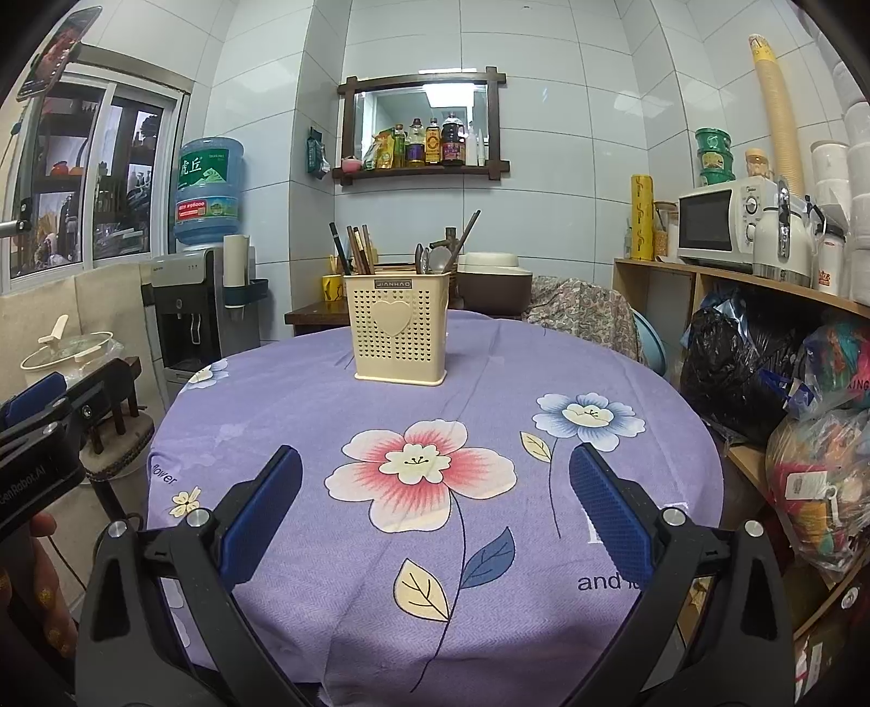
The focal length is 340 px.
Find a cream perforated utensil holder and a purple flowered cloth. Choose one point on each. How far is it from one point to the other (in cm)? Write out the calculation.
Cream perforated utensil holder: pixel (400, 312), depth ≈ 44.9 cm
Purple flowered cloth: pixel (436, 563), depth ≈ 18.6 cm
Gap across the image ≈ 19.5 cm
Depth gap = 44.9 - 18.6 = 26.3 cm
Straight-line distance = √(gap across the image² + depth gap²) = √(19.5² + 26.3²) = 32.7 cm
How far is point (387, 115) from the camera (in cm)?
126.4
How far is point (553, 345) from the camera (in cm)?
64.8
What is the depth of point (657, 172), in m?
1.105
